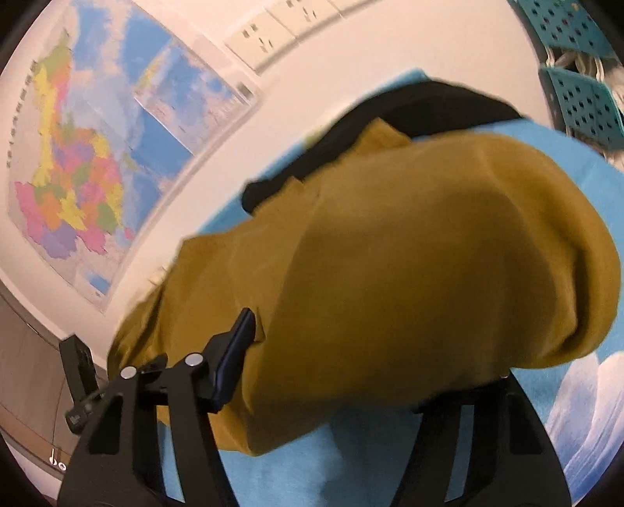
Where in the image can you see a black garment? x=421, y=105
Checking: how far is the spot at x=376, y=87 from my camera right now, in meters? ~0.342m
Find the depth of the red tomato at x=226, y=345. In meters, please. I can't answer that: there isn't a red tomato in the photo.
